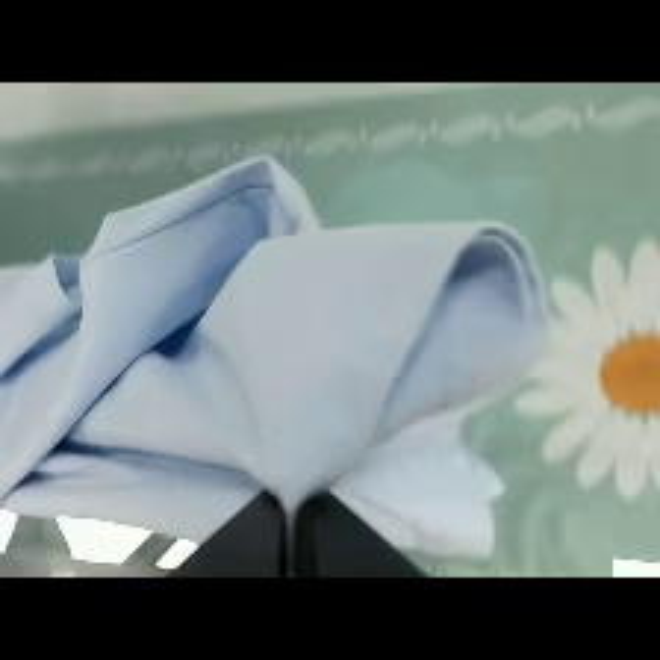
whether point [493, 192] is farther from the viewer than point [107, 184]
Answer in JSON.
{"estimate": false}
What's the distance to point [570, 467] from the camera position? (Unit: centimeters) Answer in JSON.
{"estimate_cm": 34.8}
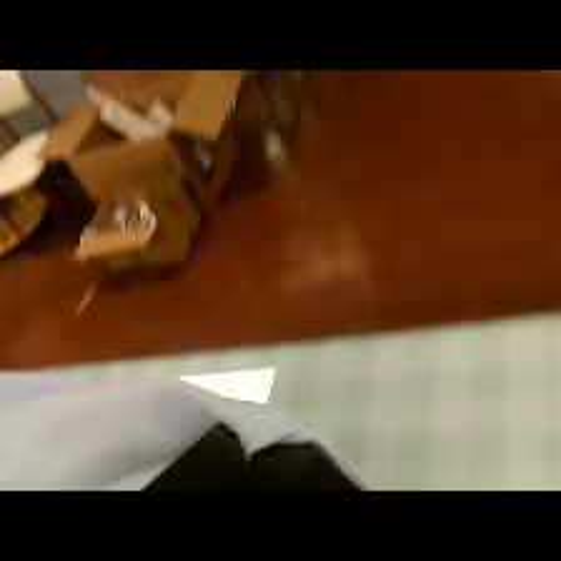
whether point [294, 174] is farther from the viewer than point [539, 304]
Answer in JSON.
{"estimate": true}
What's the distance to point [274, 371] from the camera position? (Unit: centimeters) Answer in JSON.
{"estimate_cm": 80.1}
